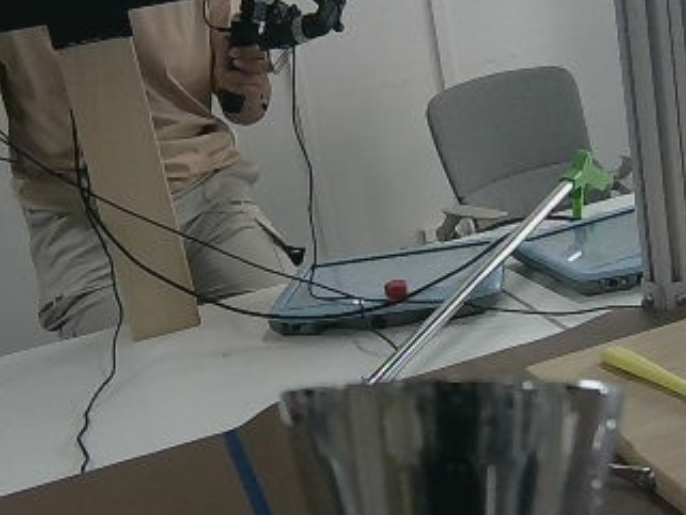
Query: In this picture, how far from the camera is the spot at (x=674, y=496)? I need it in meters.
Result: 0.546
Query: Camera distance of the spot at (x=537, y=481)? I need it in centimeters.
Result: 11.9
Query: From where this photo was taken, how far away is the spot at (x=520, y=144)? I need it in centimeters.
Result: 239.8
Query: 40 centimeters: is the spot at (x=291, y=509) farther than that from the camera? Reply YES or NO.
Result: YES.
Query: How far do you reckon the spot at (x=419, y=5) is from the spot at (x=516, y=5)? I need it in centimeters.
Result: 29.1
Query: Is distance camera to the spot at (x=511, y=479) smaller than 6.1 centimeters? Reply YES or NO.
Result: NO.
